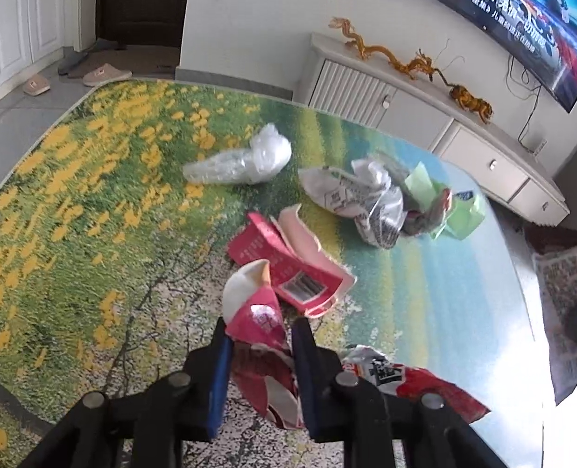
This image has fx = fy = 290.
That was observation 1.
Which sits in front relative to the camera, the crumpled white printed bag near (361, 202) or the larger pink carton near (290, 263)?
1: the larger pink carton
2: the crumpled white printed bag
1
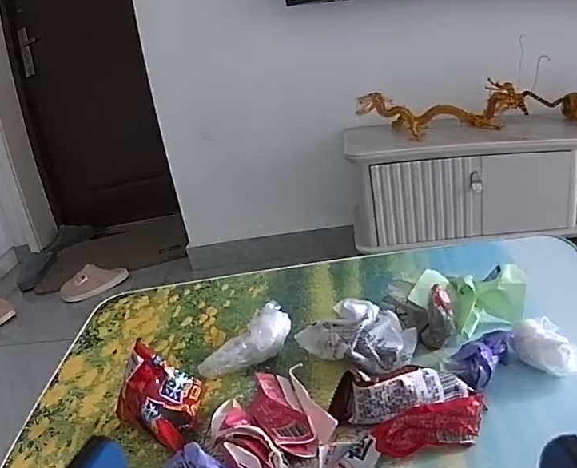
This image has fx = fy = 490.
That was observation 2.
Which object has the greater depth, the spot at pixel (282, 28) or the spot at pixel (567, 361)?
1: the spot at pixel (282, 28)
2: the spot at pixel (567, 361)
1
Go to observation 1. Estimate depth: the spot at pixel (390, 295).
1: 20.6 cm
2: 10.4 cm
1
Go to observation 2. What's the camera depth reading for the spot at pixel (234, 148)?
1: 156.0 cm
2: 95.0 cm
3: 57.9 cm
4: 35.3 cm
1
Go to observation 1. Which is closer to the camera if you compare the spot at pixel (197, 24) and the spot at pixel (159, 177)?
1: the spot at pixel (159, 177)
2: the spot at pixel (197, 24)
1
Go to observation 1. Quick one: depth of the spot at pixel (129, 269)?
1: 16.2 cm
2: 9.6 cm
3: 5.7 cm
1
